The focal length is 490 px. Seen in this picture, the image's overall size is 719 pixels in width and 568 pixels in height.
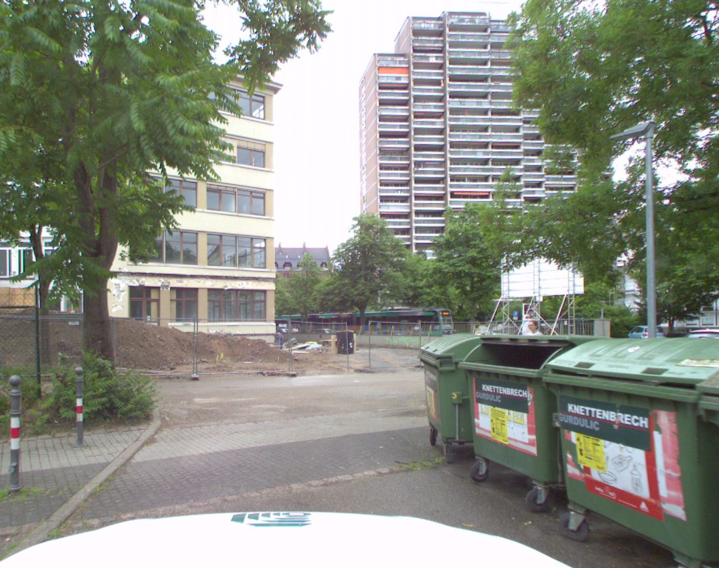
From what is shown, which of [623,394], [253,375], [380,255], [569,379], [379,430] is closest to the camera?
[623,394]

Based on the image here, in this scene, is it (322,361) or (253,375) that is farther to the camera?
(322,361)

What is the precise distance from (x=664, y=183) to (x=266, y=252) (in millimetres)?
29662

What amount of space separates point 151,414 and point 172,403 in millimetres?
2098

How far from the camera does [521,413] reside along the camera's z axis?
4564 millimetres

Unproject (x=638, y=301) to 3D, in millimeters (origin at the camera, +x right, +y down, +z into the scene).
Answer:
(25152, 1891, 51842)

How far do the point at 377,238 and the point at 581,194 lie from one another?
38.7m

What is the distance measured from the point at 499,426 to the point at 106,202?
6.02 meters

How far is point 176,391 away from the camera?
12137 millimetres

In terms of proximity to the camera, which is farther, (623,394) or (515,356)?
(515,356)

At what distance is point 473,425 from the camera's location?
5259 millimetres

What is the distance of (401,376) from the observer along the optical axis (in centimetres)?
1719

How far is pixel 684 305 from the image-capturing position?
48.9 m

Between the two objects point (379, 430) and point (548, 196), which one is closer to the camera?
point (379, 430)

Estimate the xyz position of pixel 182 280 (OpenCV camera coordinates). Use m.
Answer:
(-13.09, -0.33, 34.23)

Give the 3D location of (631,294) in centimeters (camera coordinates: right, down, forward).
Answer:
(3056, 157, 6463)

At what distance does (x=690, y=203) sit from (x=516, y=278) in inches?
736

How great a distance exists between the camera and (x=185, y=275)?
1355 inches

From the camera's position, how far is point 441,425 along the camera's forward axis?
5.96 m

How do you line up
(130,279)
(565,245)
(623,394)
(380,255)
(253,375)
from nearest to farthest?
(623,394) < (565,245) < (253,375) < (130,279) < (380,255)

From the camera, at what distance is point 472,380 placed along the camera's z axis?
5.26 metres

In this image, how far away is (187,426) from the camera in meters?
7.33

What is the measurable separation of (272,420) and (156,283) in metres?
27.9
